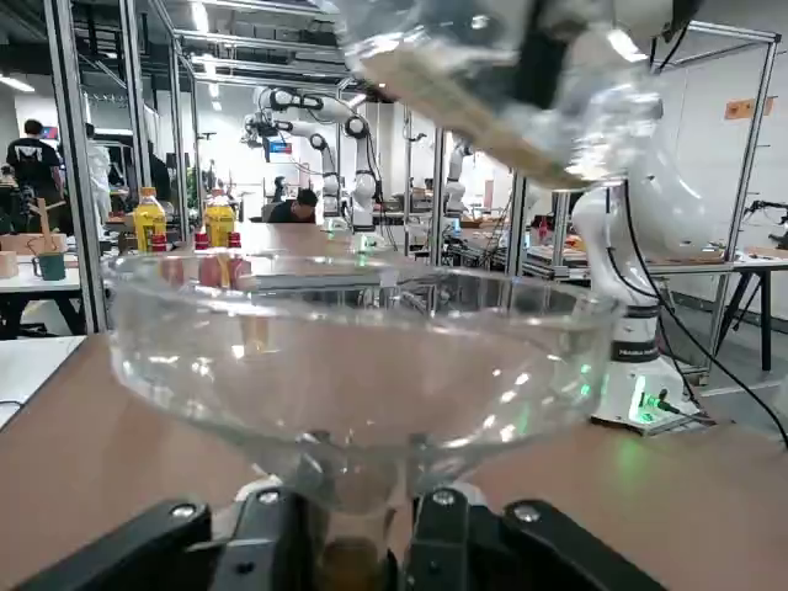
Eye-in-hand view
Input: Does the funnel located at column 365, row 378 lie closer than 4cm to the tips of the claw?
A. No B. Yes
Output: A
